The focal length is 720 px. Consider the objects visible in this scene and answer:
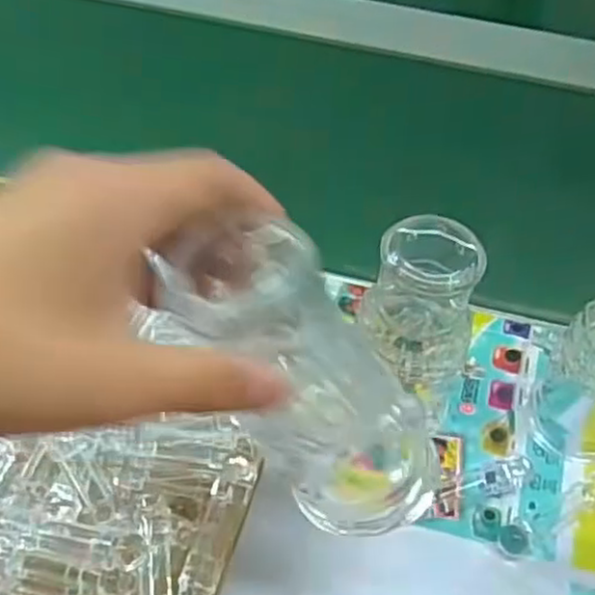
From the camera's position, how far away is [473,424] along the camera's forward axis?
0.509 metres

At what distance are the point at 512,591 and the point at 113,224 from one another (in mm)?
358

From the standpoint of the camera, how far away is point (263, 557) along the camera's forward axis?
0.443 meters

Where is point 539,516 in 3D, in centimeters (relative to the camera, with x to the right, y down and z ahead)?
(16.4, 14.9, 46.5)

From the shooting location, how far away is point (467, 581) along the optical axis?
440 millimetres

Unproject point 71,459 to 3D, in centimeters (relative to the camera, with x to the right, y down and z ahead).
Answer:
(-13.8, 10.1, 43.7)

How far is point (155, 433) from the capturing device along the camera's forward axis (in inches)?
18.40

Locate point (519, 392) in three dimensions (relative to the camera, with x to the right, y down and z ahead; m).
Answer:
(0.165, 0.072, 0.522)

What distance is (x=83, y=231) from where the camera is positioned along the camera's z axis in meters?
0.216

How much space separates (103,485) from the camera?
0.438 meters

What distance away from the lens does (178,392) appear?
0.227 meters

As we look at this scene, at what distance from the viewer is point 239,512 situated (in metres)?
0.415

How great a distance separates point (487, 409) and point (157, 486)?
241mm

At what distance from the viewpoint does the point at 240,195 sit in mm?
256
